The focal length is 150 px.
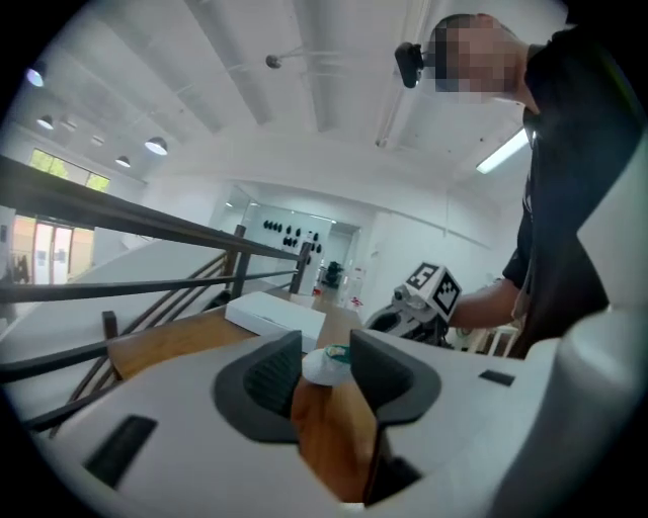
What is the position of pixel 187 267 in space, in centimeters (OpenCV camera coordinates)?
(-198.4, 16.9, 176.5)

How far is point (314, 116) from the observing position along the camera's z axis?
7.225 feet

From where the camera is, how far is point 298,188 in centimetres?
259.3

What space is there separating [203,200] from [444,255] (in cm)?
527.3

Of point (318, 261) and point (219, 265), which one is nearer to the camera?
point (219, 265)

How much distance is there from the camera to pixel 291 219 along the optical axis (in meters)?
4.559

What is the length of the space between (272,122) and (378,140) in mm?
2351

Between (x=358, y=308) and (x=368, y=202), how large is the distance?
6.012ft

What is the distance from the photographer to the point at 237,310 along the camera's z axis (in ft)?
1.462

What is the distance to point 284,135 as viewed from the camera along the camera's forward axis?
2.729 meters

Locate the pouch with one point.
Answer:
(326, 366)

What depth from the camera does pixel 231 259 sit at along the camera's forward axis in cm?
267.7

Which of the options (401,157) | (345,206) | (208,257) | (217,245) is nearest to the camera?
(217,245)

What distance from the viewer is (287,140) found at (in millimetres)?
2707

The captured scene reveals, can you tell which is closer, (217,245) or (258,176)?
(217,245)

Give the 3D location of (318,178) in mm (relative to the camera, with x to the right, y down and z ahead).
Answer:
(-116, -1393, 2559)

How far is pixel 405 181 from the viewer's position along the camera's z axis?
2.425 m

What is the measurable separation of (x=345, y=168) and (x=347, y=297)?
2.702m
